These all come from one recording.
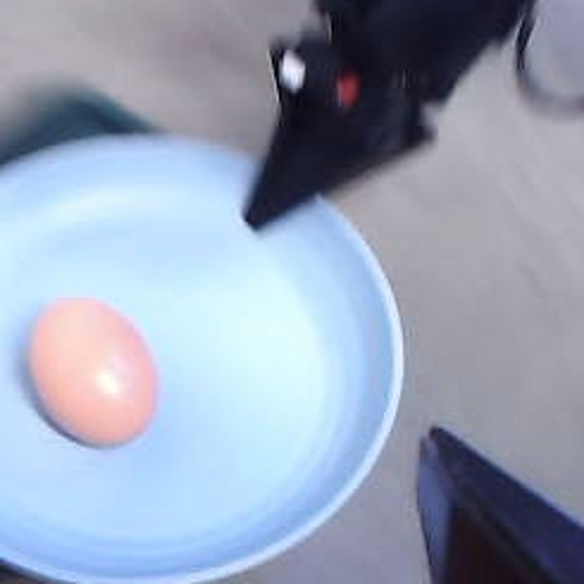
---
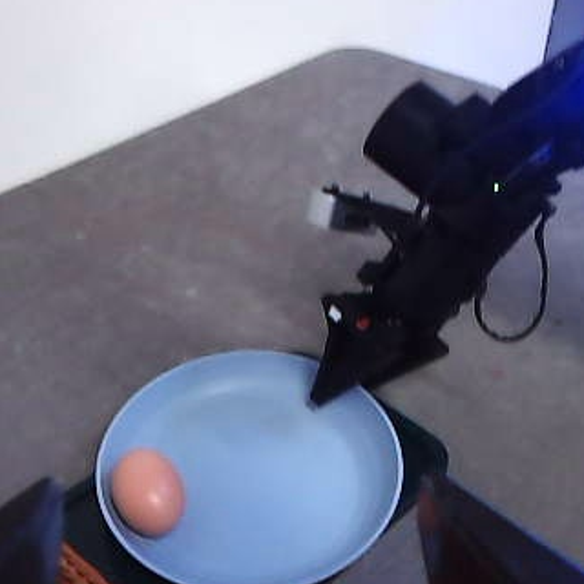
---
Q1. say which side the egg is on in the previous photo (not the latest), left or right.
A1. left

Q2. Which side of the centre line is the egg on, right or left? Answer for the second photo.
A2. left

